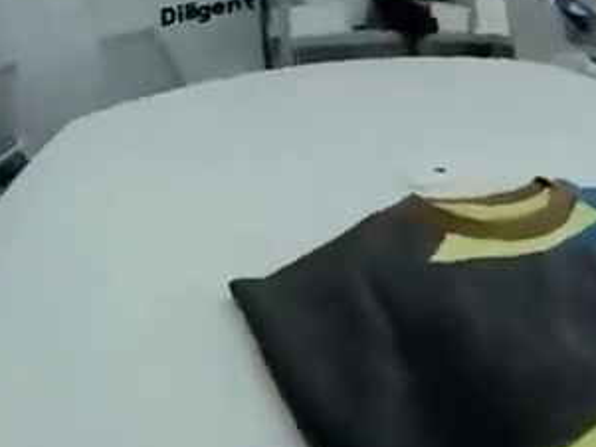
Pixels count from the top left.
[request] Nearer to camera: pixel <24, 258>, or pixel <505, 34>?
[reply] pixel <24, 258>
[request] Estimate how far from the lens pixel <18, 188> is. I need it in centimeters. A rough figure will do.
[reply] 48
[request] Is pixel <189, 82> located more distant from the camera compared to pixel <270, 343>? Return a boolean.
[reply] true
